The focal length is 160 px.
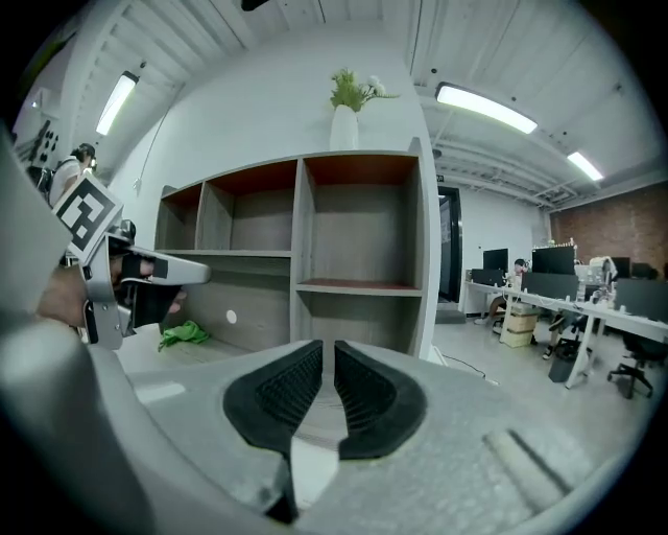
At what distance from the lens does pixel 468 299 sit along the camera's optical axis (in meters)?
2.577

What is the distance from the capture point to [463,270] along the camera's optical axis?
2.651 m

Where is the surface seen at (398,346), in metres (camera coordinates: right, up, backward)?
(0.178, -0.217, -0.380)

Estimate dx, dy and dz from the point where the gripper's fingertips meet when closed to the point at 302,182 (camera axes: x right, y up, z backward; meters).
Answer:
(-0.056, 0.230, -0.202)

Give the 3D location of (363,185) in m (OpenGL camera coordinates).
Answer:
(0.087, 0.221, -0.402)

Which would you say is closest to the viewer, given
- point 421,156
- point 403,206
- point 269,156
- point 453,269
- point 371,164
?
point 421,156

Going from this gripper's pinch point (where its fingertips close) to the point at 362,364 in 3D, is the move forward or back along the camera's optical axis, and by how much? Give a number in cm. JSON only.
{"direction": "back", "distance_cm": 3.3}

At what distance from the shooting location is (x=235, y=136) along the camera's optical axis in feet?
1.574

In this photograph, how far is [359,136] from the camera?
0.404m

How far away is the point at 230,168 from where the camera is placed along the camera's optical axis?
0.481 m

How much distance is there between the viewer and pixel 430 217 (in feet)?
1.232

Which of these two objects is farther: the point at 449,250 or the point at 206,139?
the point at 449,250

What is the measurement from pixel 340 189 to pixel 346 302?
0.312 metres

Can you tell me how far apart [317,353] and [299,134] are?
61.2 centimetres

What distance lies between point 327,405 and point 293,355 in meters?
0.337

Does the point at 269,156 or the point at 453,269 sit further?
the point at 453,269

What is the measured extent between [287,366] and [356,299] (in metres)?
0.357

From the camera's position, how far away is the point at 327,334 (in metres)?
0.429

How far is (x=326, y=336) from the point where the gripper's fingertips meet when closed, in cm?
35.7

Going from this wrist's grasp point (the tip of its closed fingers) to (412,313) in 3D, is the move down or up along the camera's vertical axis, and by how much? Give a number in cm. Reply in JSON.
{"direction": "down", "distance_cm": 4.9}

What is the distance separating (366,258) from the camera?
408 mm

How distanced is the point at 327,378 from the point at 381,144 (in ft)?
2.283

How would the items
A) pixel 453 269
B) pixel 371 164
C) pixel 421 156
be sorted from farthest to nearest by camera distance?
pixel 453 269, pixel 371 164, pixel 421 156

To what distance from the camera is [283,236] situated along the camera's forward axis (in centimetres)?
44.7

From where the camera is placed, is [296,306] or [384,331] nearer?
[296,306]

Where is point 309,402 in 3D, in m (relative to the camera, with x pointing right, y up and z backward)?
(-0.014, -0.088, -0.082)

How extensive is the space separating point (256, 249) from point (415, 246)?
0.444 metres
